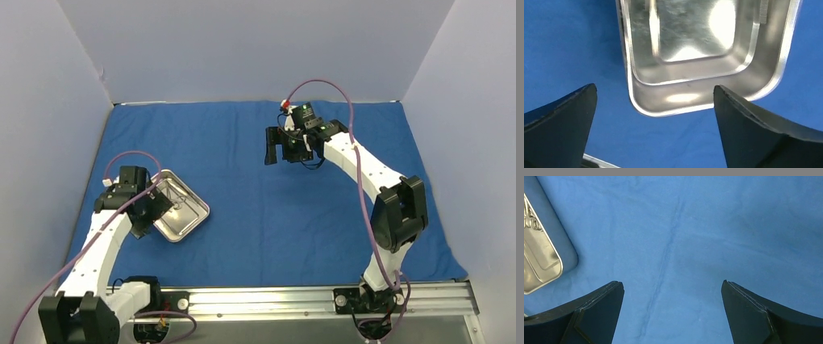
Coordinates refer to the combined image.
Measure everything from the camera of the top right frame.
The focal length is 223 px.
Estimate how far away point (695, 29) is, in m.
0.239
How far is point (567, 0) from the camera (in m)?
0.199
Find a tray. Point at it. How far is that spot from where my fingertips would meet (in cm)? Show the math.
Where the fingertips would meet: pixel (656, 88), depth ≈ 14.9 cm
Tray: pixel (653, 98), depth ≈ 24.1 cm
Ahead = object depth − fingertip depth = 24.1 − 14.9 = 9.2 cm
Right of the fingertips ≈ -0.6 cm
Down from the fingertips ≈ 2.1 cm
Distance = √(ahead² + right² + down²) = √(9.2² + (-0.6)² + 2.1²) = 9.5 cm
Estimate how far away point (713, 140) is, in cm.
33.0
